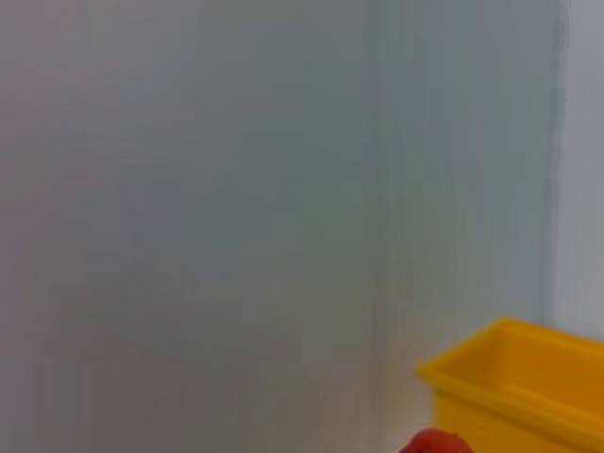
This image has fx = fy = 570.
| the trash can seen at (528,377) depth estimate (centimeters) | 48.3 |
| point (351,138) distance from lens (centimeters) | 40.6 |
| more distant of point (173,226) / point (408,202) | point (408,202) |
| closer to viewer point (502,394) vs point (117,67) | point (117,67) |
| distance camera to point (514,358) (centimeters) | 49.0 |
